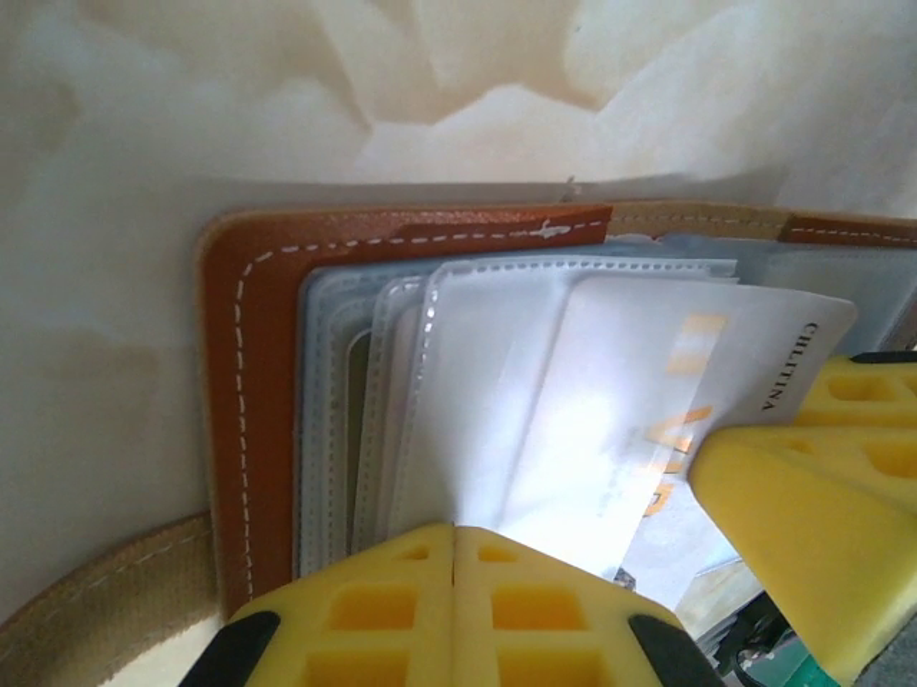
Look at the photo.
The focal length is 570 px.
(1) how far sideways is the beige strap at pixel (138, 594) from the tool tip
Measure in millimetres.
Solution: Left 42 millimetres.
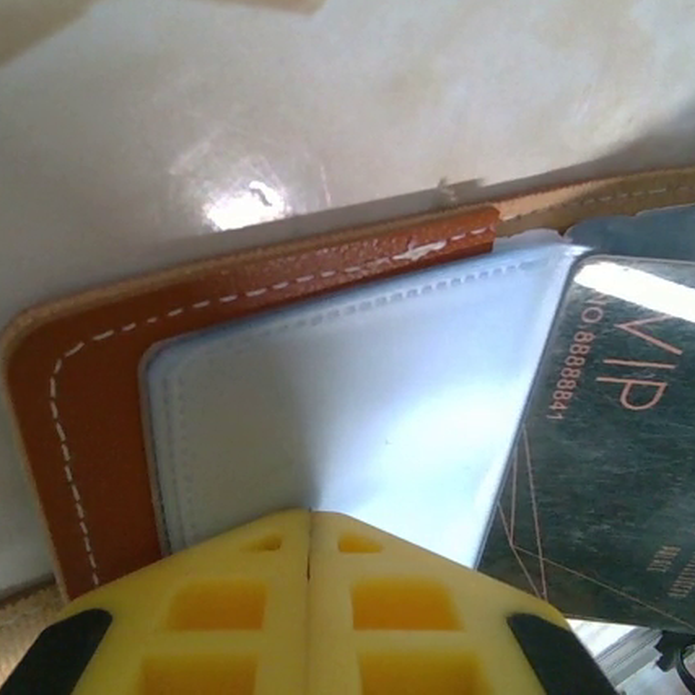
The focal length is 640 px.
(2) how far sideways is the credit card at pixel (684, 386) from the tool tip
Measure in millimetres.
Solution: Right 56 millimetres.
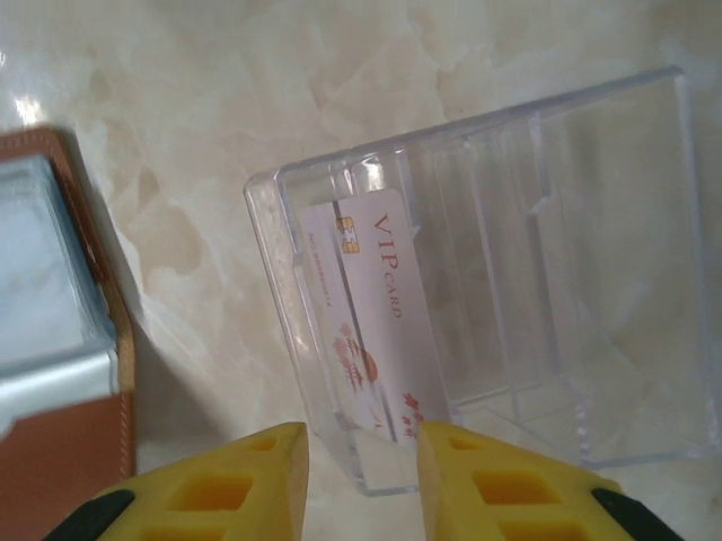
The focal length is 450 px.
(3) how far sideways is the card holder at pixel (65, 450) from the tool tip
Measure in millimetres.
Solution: Left 101 millimetres.
